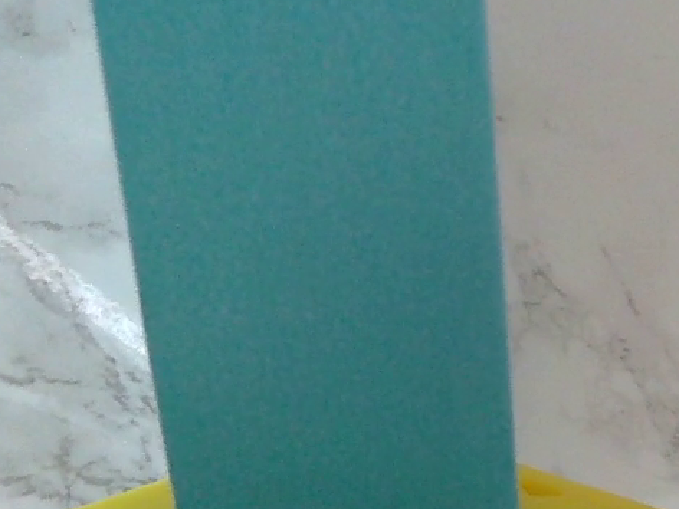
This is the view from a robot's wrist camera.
distance from camera to the spot at pixel [649, 340]? Use metres. Tell me briefly.
0.175 meters.
depth of the spot at pixel [30, 340]
Use metres. Tell me briefly.
It's about 0.182 meters away.
Work out how far the spot at pixel [620, 499] is from the camera's viewpoint. Use metres. Tell me briefly.
0.072 meters.
Guess how far the spot at pixel [659, 147] is from the lens. Use metres. Tell me briefly.
The spot at pixel [659, 147] sits about 0.167 meters away.
Give me the direct distance from the spot at pixel [649, 340] to the spot at pixel [147, 419]. Use metres. Tell me briefly.
Straight line: 0.163 meters.
How far does the spot at pixel [409, 245] lie from the point of view of this shot? Use metres. Tell me briefly.
The spot at pixel [409, 245] sits about 0.051 meters away.
Give me the range from the camera to the spot at pixel [551, 7]. Use metres. Tell me briefly.
I'd estimate 0.163 meters.
Give me the direct distance from the spot at pixel [551, 7] to the spot at pixel [30, 340]. Use metres. Tell me briefly.
It comes to 0.188 meters.
